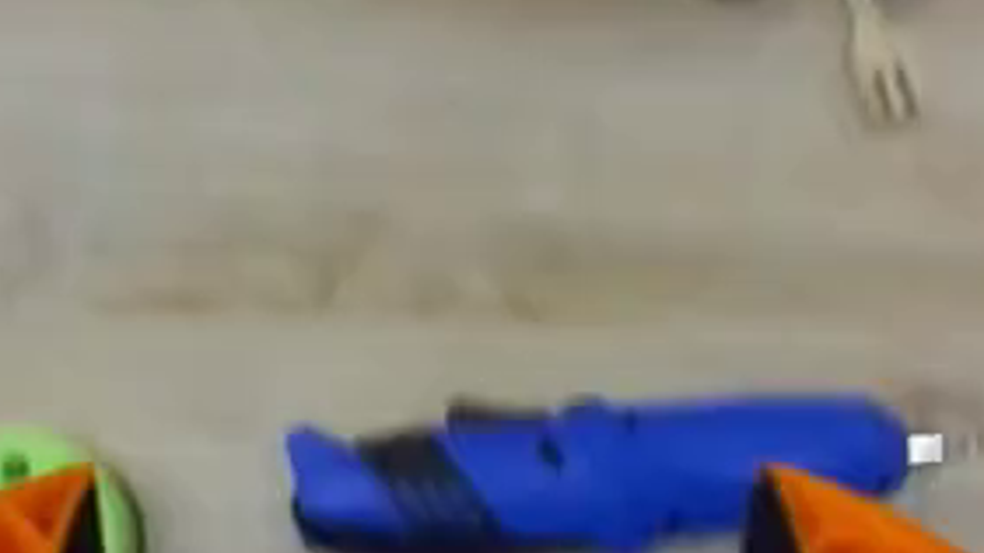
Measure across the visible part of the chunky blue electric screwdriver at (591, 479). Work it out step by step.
Physical span ≈ 20.1 cm
Edges: (293, 488), (913, 470)
Span in the image = sqrt((913 - 293)^2 + (488 - 470)^2) = 620 px
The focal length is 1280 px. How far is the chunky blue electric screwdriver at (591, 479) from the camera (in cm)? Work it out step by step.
Depth = focal length * physical span / span in the image = 1280 * 20.1 / 620 = 41.5 cm
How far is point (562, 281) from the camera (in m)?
0.471
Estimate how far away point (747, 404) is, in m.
0.422
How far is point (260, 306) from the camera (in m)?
0.473
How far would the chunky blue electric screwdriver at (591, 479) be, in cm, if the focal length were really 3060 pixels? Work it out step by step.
Depth = focal length * physical span / span in the image = 3060 * 20.1 / 620 = 99.2 cm
